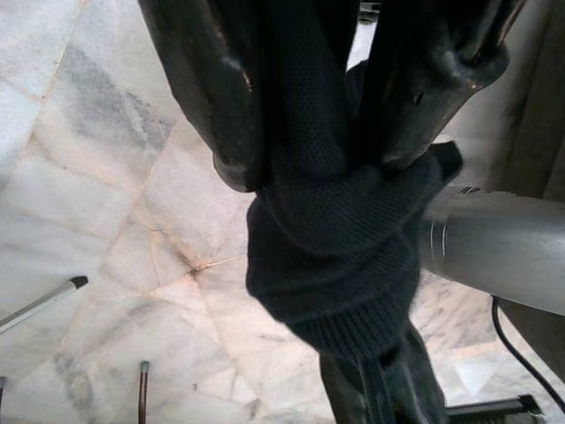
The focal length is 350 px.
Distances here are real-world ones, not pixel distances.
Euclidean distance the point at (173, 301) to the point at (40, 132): 531 mm.
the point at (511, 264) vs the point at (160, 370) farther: The point at (160, 370).
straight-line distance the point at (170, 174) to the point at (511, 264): 747 mm.
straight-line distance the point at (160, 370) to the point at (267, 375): 354 mm.
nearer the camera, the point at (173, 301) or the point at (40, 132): The point at (40, 132).
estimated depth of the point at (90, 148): 785 mm.
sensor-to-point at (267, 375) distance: 1211 mm.
